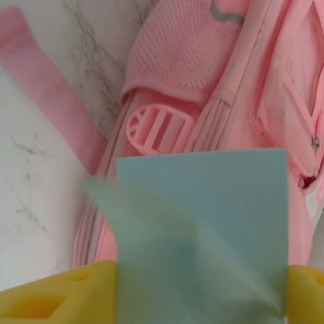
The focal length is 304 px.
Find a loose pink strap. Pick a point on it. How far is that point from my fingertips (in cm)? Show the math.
Where the fingertips would meet: pixel (203, 280), depth: about 9.5 cm
Loose pink strap: pixel (38, 70), depth: about 18.3 cm
Ahead = object depth - fingertip depth = 18.3 - 9.5 = 8.8 cm
Right of the fingertips: about -10.0 cm
Down from the fingertips: about -10.0 cm
Distance = sqrt(ahead^2 + right^2 + down^2) = sqrt(8.8^2 + (-10.0)^2 + (-10.0)^2) = 16.7 cm
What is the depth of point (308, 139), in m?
0.25
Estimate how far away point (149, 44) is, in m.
0.18
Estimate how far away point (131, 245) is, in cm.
8.7
